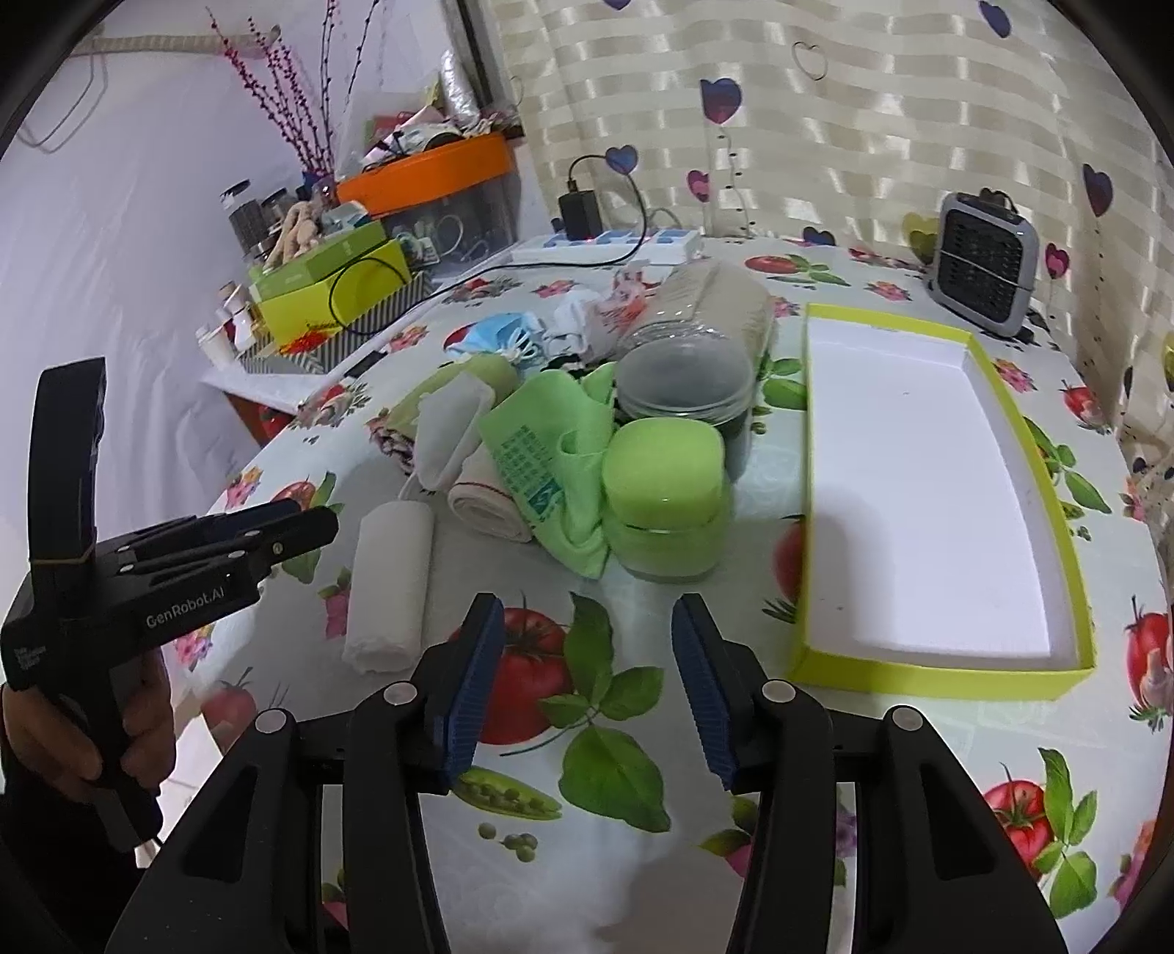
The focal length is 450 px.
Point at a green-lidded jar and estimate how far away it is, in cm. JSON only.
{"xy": [666, 485], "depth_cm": 16.6}
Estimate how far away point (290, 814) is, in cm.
4.5
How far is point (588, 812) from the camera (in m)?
0.140
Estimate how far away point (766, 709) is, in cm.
7.1
